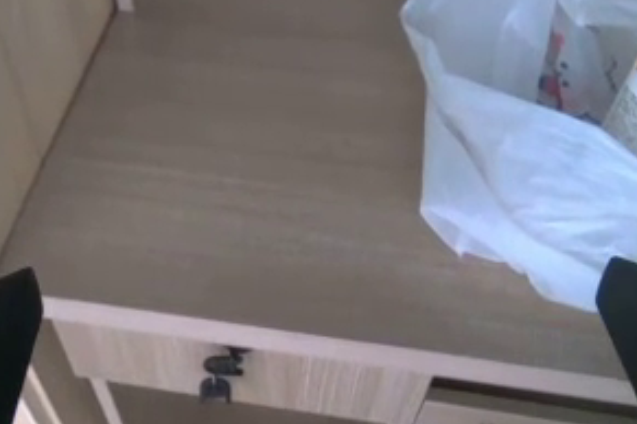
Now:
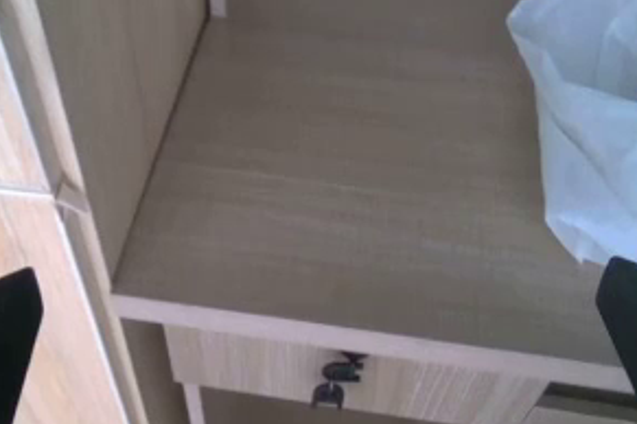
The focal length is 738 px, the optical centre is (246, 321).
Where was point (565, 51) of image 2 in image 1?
[461, 44]
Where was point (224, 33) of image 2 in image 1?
[131, 28]
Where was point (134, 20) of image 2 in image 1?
[2, 14]
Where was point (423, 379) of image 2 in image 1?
[310, 372]
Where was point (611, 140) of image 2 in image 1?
[485, 133]
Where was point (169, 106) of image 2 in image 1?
[65, 100]
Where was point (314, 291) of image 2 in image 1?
[191, 285]
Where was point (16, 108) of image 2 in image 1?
out of view
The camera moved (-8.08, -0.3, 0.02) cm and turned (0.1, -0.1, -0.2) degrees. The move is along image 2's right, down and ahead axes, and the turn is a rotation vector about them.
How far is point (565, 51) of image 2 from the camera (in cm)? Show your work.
In image 1: (461, 44)
Lens distortion: small
Corrected for the turn = (461, 44) rotated by (-0.1, 0.1, 0.2) degrees = (463, 46)
Shift in x = 463 - 565 = -102 px
Pixels from centre = 463 - 246 = 217 px
Depth = (focal length · move right - pixels from centre · move ahead) / shift = (738 · (-8.08) - 217 · 0.02) / (-102) = (-5963.04 - 4.34) / (-102) = -5967.38 / (-102) = 58.5 cm
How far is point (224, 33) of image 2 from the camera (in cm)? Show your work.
In image 1: (131, 28)
Lens distortion: small
Corrected for the turn = (131, 28) rotated by (-0.1, 0.1, 0.2) degrees = (133, 29)
Shift in x = 133 - 224 = -91 px
Pixels from centre = 133 - 246 = -113 px
Depth = (focal length · move right - pixels from centre · move ahead) / shift = (738 · (-8.08) - (-113) · 0.02) / (-91) = (-5963.04 - (-2.26)) / (-91) = -5960.78 / (-91) = 65.5 cm
